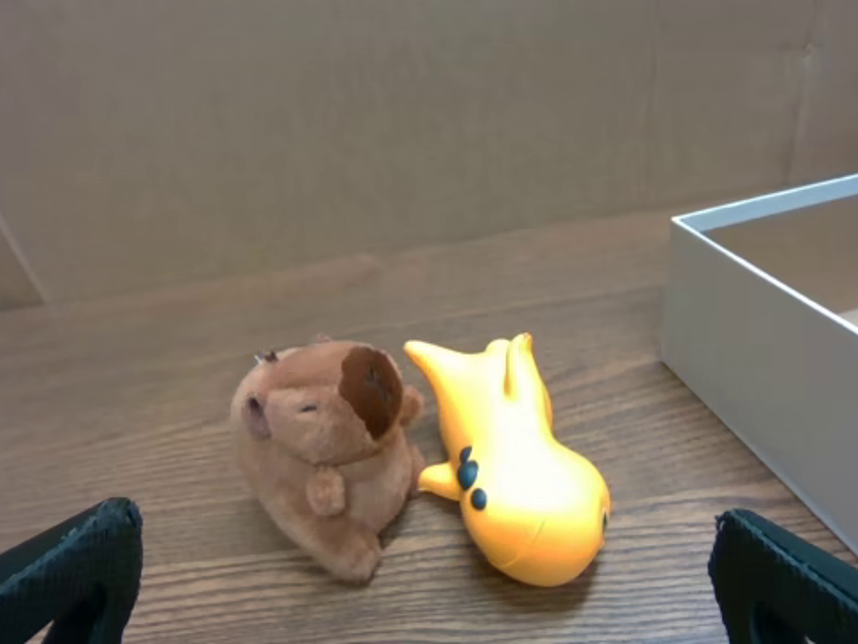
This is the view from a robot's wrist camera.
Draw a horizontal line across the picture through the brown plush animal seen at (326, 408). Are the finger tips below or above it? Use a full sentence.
The finger tips appear below the brown plush animal seen at (326, 408) in the picture.
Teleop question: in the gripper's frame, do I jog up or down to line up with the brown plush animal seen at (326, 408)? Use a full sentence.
To aim directly at the brown plush animal seen at (326, 408), the end effector must shift, in its own frame, down.
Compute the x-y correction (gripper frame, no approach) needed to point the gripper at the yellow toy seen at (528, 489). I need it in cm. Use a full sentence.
To line the gripper up with the yellow toy seen at (528, 489) in its own frame, it should move 3.9 centimetres to the right and 9.2 centimetres down.
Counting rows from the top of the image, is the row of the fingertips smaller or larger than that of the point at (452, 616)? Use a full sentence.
The row number is smaller for the fingertips.
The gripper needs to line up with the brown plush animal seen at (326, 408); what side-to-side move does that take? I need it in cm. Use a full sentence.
The sideways correction needed to align the end effector with the brown plush animal seen at (326, 408) is 4.5 centimetres to the left.
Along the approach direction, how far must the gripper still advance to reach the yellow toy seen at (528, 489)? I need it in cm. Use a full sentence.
Along where the gripper points, the separation between its tips and the yellow toy seen at (528, 489) is 11.2 centimetres.
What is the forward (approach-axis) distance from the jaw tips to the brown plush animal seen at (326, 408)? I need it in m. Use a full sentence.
In the gripper's forward direction, the gap from the tips to the brown plush animal seen at (326, 408) measures 0.134 metres.
